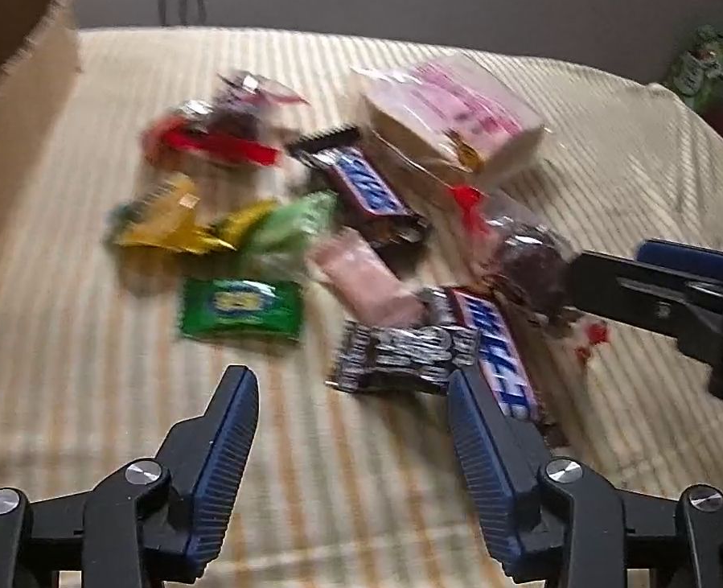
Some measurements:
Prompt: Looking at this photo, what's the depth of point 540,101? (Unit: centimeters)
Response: about 35.3 centimeters

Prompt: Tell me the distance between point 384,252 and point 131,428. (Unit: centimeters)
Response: about 12.5 centimeters

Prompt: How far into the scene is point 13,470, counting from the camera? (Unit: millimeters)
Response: about 123 millimeters

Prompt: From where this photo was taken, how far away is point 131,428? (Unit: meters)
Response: about 0.145 meters

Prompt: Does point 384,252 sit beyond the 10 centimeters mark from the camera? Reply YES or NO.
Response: YES

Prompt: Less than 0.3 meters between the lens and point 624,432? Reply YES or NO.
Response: YES

